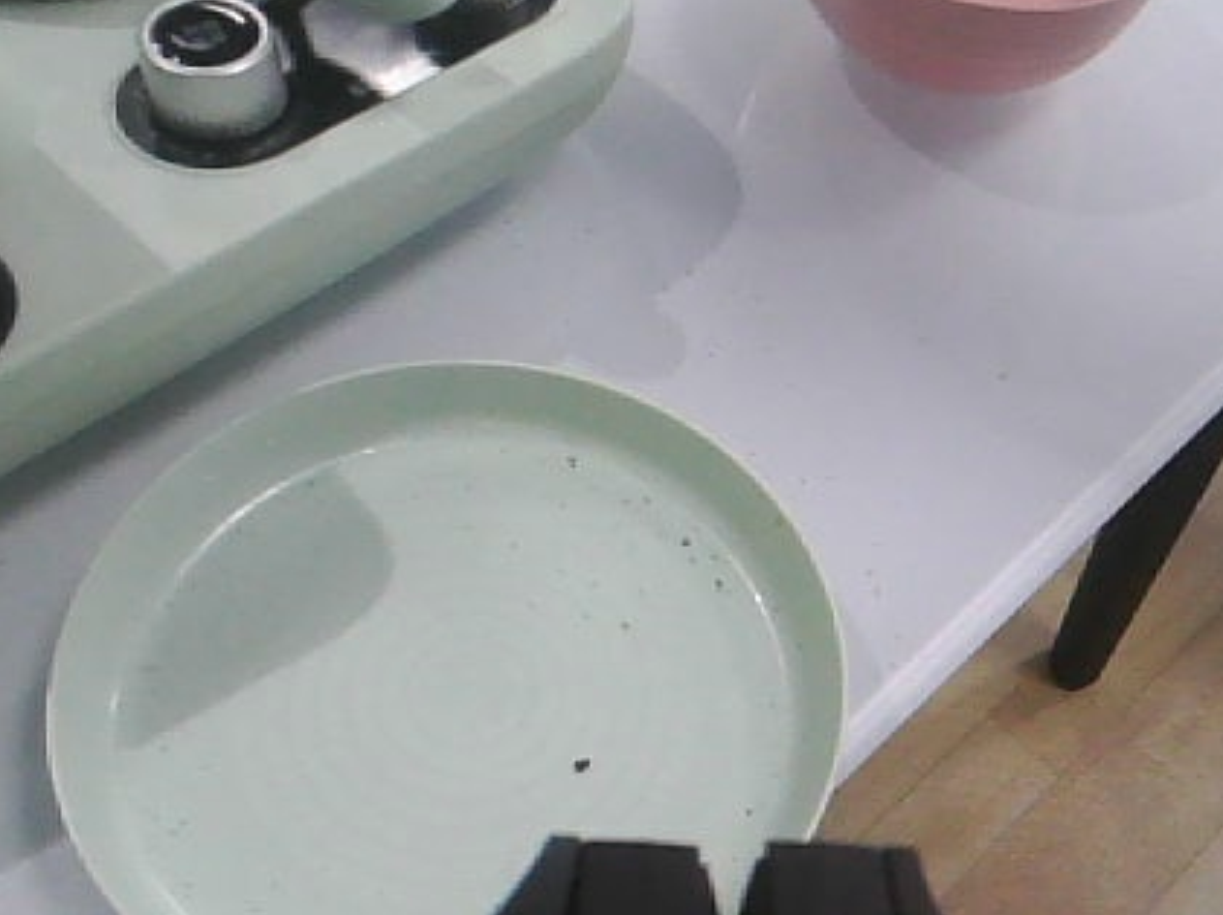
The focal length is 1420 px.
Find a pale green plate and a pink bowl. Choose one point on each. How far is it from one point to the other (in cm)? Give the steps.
Pale green plate: at (445, 614), depth ≈ 36.1 cm
Pink bowl: at (948, 39), depth ≈ 43.4 cm
Gap in the image plane ≈ 22.2 cm
Depth gap = 43.4 - 36.1 = 7.3 cm
Straight-line distance = √(gap in the image plane² + depth gap²) = √(22.2² + 7.3²) = 23.4 cm
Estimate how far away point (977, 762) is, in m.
1.228
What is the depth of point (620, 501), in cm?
38.5
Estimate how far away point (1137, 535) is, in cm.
106.7
